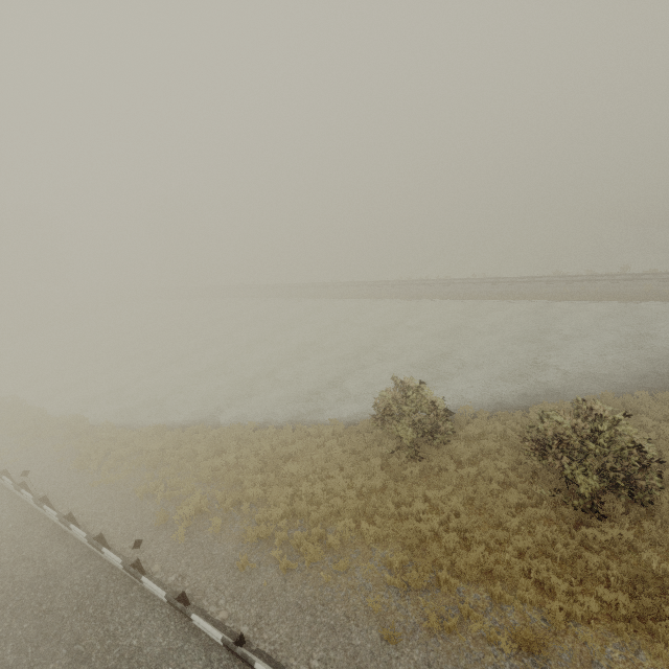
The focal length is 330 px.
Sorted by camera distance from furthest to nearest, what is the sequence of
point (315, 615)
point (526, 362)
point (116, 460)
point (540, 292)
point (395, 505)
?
point (540, 292) → point (526, 362) → point (116, 460) → point (395, 505) → point (315, 615)

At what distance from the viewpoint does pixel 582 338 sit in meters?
20.3

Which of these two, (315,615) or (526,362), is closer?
(315,615)

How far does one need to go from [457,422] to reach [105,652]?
13.1 m

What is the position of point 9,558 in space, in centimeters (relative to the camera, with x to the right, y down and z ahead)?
(-1073, 741, 1105)

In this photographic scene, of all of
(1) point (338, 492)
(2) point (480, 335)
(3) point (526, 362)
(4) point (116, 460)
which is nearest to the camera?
(1) point (338, 492)

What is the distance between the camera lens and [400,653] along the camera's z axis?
736 centimetres

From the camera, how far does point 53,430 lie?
1866 cm

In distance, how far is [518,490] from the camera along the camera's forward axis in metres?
10.7

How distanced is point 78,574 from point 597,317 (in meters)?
29.8

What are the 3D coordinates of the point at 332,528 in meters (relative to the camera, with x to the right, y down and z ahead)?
(-0.05, 6.16, 10.62)

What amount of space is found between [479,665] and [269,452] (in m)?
8.95

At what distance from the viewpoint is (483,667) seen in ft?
22.8

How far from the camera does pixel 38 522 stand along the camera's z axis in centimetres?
1246

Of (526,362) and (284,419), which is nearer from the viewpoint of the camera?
(284,419)

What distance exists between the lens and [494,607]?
7.90m

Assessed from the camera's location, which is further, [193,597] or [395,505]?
[395,505]

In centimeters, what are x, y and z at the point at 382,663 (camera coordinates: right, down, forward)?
(103, 714, 726)

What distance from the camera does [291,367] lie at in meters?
23.2

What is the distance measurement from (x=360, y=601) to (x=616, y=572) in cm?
625

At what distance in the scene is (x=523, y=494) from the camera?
1038 centimetres
